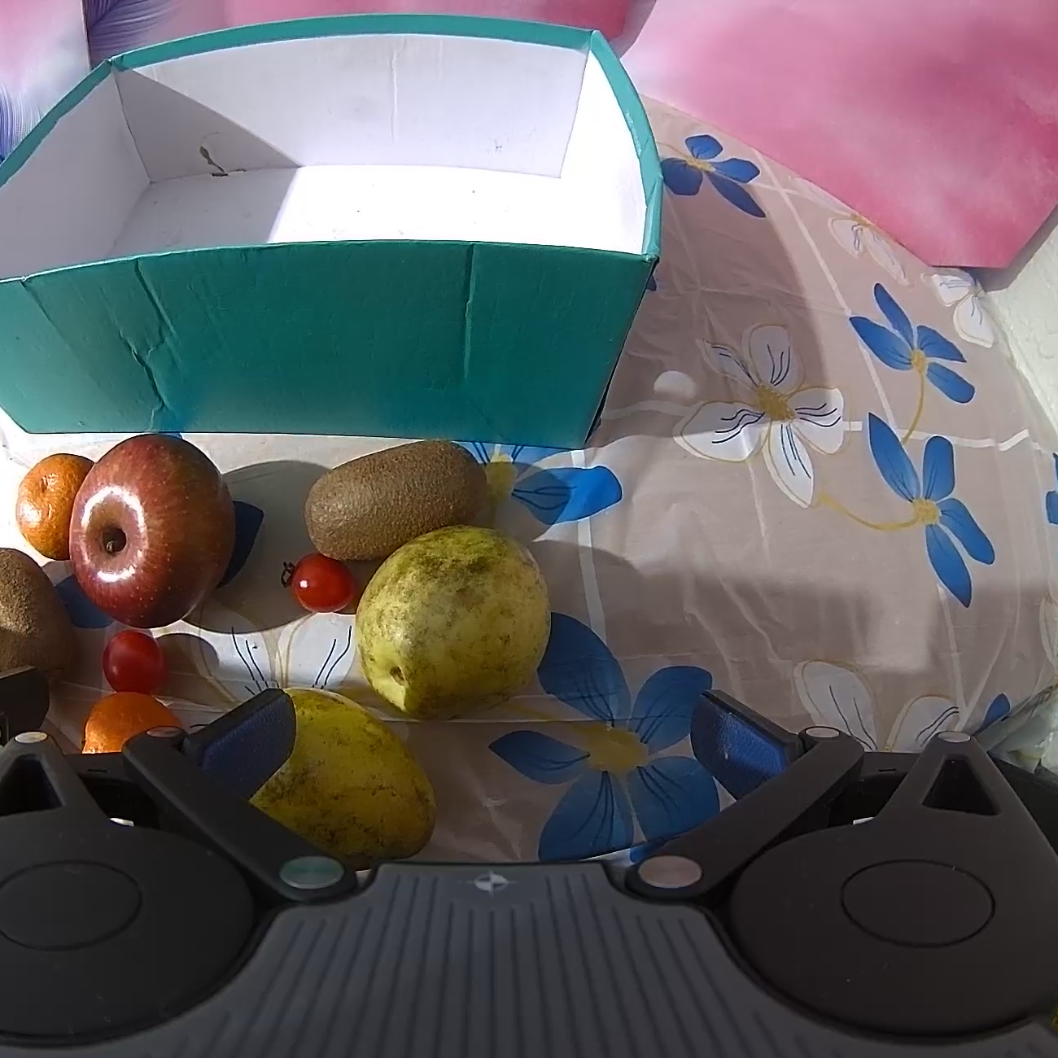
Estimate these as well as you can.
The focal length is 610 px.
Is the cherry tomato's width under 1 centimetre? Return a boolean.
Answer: false
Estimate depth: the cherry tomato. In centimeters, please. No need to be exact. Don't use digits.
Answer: twenty-one centimetres
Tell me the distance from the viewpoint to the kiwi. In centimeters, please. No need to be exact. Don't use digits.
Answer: twenty centimetres
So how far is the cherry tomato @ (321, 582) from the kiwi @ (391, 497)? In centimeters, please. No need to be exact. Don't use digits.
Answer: four centimetres
